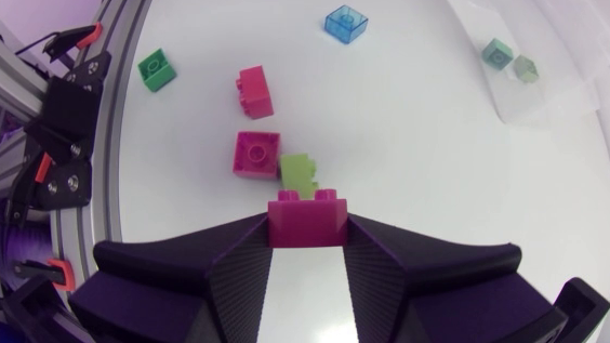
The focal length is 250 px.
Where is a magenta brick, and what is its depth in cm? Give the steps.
Location: (307, 223)
Opposite edges: (268, 218), (346, 218)
Span in pixels = 346 - 268 = 78 px
Real span ≈ 3.0 cm
Depth = focal length · real span / span in pixels = 250 · 3.0 / 78 = 9.6 cm
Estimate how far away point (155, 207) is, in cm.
17.8
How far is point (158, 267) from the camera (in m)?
0.04
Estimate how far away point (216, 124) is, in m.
0.20
